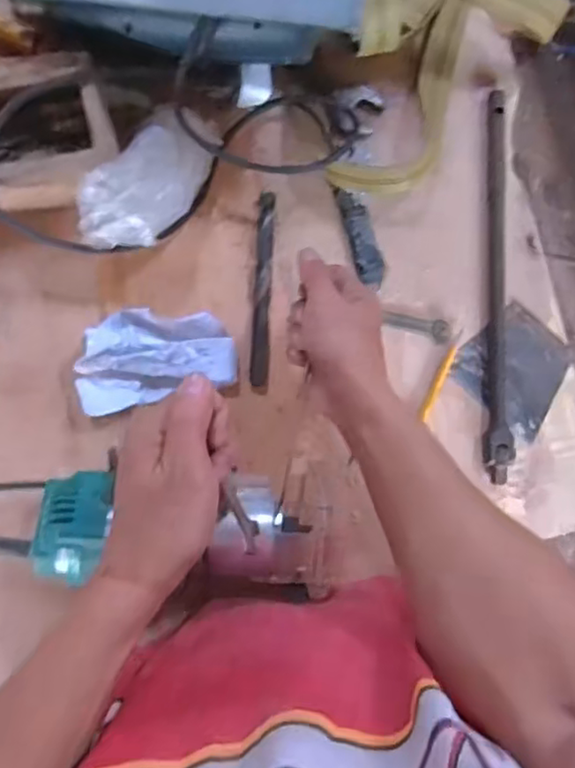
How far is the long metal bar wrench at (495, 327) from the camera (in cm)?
59.7
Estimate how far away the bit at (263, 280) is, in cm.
56.6
